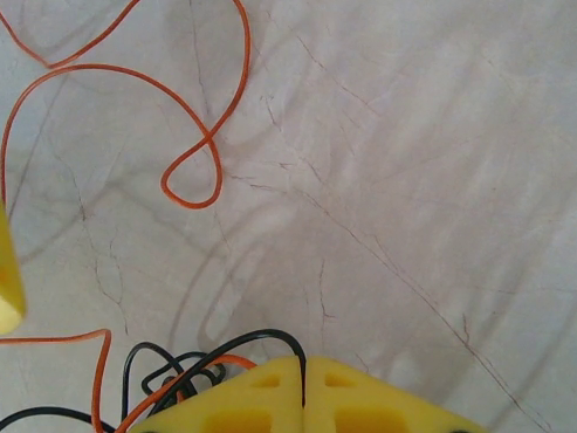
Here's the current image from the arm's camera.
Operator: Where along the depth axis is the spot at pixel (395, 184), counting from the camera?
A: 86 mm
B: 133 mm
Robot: B: 133 mm
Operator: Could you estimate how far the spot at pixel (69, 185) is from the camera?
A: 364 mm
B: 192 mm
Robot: B: 192 mm
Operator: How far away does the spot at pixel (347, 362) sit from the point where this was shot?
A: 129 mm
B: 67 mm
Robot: A: 129 mm
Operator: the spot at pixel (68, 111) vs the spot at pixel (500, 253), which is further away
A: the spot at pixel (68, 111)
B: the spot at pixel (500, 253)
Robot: A: the spot at pixel (68, 111)
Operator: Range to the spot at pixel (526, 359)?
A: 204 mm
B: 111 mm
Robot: B: 111 mm
